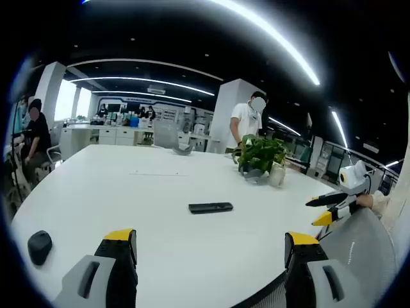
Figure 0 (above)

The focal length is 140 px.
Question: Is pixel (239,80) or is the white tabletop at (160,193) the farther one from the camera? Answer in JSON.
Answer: {"value": "pixel (239,80)"}

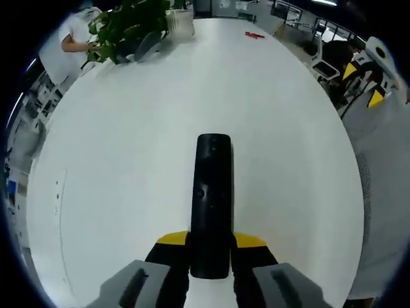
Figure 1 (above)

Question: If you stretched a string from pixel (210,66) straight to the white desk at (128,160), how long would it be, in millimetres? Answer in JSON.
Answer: {"value_mm": 242}

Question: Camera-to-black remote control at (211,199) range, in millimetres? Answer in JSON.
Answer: {"value_mm": 121}

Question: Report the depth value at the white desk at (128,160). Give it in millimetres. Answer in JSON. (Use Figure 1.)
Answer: {"value_mm": 159}

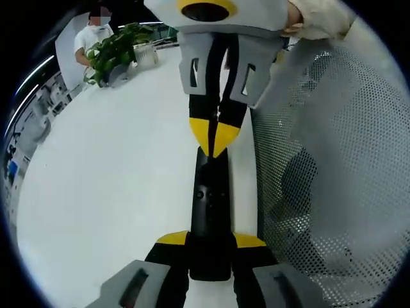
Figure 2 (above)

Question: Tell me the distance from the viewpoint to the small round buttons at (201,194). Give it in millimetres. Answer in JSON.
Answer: {"value_mm": 136}

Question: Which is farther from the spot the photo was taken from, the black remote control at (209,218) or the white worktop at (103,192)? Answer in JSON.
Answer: {"value": "white worktop"}

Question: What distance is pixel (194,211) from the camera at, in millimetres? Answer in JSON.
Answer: {"value_mm": 130}

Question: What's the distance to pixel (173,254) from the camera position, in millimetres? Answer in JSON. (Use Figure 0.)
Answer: {"value_mm": 226}

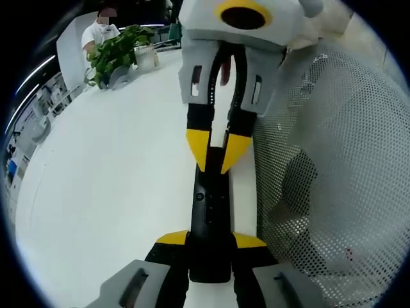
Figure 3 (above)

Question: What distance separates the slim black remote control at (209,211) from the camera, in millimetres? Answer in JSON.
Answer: {"value_mm": 130}

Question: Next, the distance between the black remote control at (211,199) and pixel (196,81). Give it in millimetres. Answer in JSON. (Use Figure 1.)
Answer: {"value_mm": 208}

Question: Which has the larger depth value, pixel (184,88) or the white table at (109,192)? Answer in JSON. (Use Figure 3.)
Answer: {"value": "white table at (109,192)"}

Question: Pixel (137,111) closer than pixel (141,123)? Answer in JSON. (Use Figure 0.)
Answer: {"value": false}

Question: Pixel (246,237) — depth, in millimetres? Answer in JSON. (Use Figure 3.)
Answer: {"value_mm": 88}

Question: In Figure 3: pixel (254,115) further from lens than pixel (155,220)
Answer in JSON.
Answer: {"value": false}

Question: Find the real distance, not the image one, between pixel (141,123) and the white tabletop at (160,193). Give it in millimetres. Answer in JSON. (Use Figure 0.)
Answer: {"value_mm": 2840}

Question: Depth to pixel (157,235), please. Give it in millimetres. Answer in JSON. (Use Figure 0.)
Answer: {"value_mm": 266}

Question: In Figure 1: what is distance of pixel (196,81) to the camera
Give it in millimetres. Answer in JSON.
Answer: {"value_mm": 213}

